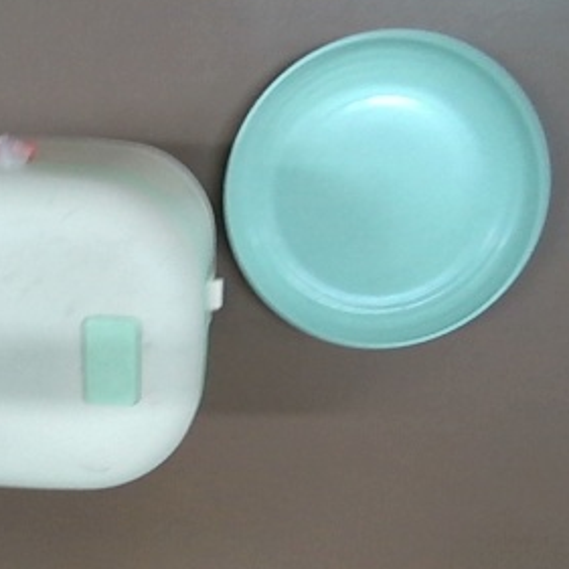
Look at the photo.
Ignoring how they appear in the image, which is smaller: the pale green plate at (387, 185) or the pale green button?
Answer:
The pale green button.
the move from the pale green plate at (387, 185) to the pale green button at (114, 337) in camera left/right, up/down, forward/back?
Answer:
16 centimeters left, 10 centimeters down, 14 centimeters back.
